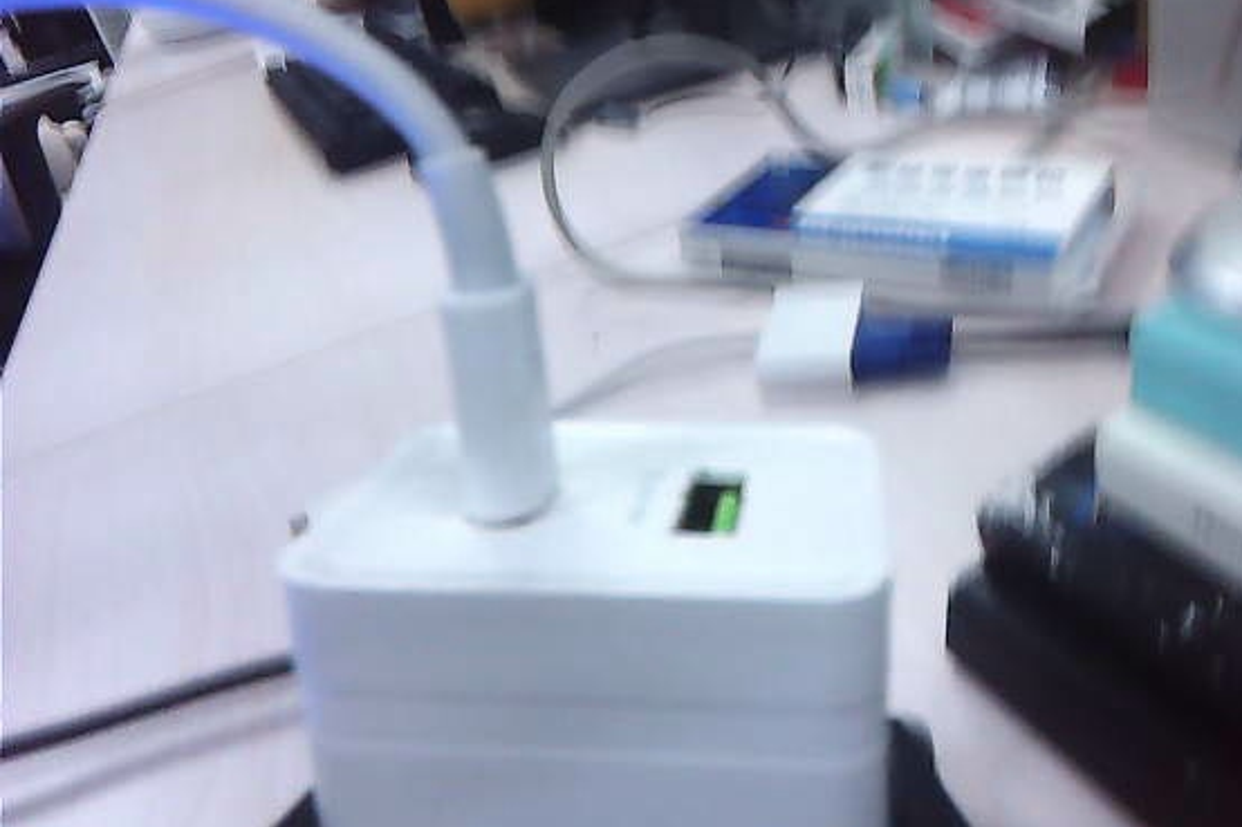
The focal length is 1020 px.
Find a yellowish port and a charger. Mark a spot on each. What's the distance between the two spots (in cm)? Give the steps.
Yellowish port: at (714, 503), depth ≈ 7.7 cm
Charger: at (595, 653), depth ≈ 6.7 cm
Offset in the image plane ≈ 1.1 cm
Depth offset = 7.7 - 6.7 = 1.0 cm
Straight-line distance = sqrt(offset in the image plane^2 + depth offset^2) = sqrt(1.1^2 + 1.0^2) = 1.5 cm
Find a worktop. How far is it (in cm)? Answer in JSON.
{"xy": [202, 395], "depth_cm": 50.7}
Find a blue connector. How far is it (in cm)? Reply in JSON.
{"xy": [904, 346], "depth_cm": 39.6}
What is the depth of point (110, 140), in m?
1.033
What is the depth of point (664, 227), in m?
0.576
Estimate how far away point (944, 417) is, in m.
0.374
